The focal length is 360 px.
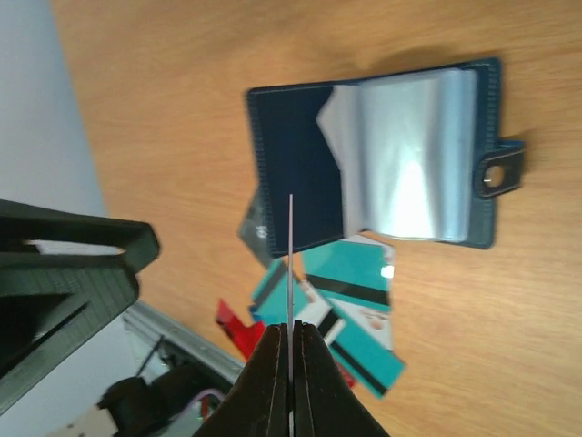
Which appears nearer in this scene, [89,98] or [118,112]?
[118,112]

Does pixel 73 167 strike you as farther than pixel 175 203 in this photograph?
Yes

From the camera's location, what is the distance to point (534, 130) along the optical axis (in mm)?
174

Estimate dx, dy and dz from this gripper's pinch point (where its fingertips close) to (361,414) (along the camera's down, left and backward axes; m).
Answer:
(-0.004, -0.010, 0.042)

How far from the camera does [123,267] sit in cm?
11.7

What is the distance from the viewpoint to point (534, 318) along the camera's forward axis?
0.652 feet

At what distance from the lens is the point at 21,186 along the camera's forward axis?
63.8 cm

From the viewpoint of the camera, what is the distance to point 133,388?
0.496m

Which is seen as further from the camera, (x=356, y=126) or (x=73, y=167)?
(x=73, y=167)

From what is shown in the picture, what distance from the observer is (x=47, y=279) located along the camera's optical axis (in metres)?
0.111

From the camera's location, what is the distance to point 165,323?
62.3cm

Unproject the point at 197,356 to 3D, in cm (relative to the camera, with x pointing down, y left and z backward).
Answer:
(21.3, 13.7, -54.0)

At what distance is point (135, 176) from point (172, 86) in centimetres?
19.2

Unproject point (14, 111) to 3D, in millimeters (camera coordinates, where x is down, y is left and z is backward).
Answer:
(-184, 483, -623)

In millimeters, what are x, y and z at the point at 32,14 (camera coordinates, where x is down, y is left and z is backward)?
(-359, 456, -631)

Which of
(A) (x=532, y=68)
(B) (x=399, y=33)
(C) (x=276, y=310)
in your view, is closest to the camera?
(A) (x=532, y=68)

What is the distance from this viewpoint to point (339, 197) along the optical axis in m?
0.238

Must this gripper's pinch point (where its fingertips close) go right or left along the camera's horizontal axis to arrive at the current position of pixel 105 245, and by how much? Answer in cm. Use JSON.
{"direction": "left", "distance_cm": 7.9}

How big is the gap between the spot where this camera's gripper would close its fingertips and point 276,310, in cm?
28.6

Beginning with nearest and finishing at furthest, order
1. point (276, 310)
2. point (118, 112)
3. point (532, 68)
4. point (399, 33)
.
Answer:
point (532, 68) < point (399, 33) < point (276, 310) < point (118, 112)

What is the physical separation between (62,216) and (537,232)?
23.0cm

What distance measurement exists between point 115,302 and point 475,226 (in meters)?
0.186

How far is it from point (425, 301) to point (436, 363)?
0.048m

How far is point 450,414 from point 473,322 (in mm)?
83

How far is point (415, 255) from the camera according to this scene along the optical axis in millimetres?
241

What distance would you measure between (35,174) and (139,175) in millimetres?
279

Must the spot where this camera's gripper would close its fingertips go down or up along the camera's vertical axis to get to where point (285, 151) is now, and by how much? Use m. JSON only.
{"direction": "up", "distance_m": 0.074}
